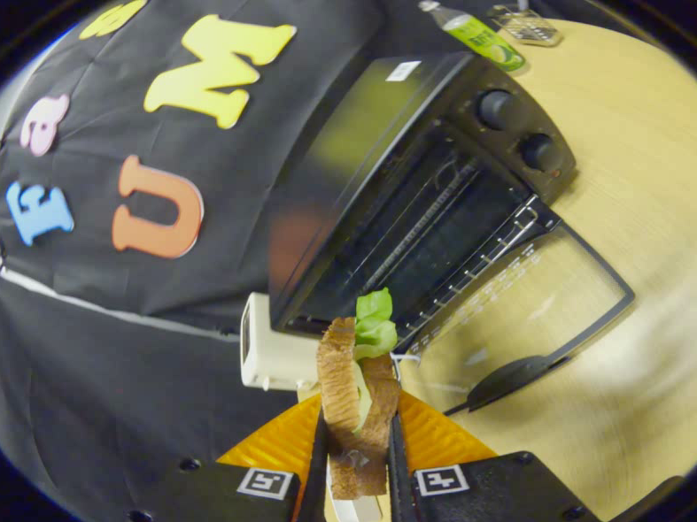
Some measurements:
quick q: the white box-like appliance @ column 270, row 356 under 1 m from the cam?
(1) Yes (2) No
1
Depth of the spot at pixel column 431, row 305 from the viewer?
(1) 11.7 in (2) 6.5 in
1
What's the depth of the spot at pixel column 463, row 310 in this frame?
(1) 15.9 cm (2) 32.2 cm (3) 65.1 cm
2
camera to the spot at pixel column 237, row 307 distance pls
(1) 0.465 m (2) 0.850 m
2
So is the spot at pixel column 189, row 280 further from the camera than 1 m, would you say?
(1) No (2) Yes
1
